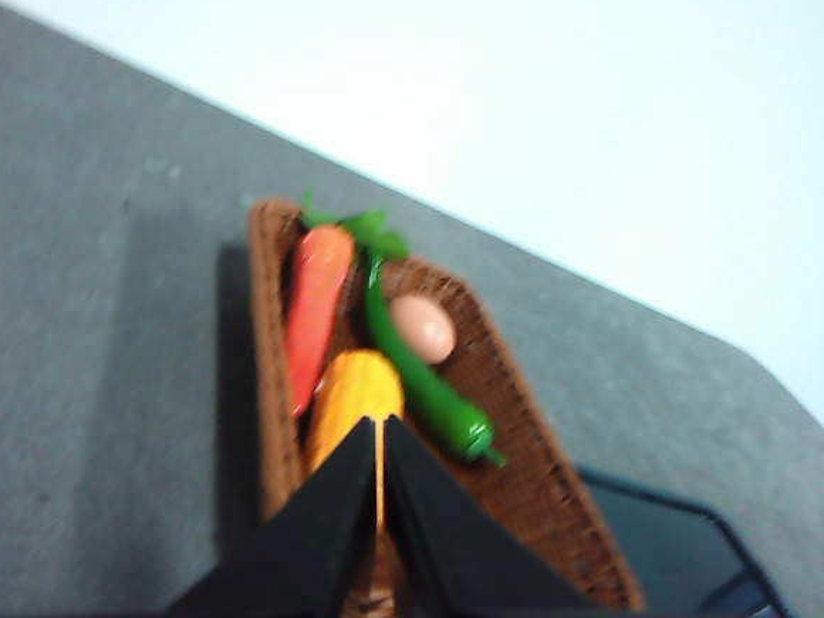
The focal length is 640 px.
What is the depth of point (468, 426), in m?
0.393
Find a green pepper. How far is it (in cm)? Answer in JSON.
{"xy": [419, 378], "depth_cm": 42.3}
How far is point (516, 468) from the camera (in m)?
0.391
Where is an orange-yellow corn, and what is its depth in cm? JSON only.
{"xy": [353, 402], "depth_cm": 32.7}
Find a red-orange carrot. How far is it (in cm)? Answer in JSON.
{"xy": [314, 306], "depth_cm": 39.9}
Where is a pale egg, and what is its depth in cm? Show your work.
Position in the image: (422, 327)
Edge pixels: (402, 295), (448, 357)
Size in the image = sqrt((448 - 402)^2 + (357 - 295)^2) = 77 px
Real size: about 5.7 cm
Depth = focal length * real size / size in the image = 640 * 5.7 / 77 = 47.4 cm
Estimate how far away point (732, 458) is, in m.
0.714
